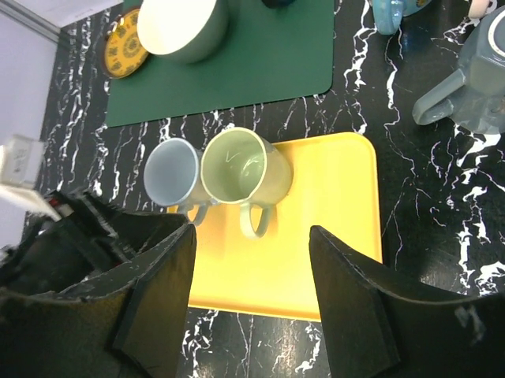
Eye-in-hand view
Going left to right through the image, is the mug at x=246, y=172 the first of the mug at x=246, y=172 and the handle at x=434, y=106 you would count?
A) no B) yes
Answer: B)
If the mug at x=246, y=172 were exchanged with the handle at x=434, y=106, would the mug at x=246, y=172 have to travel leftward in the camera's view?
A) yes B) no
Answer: B)
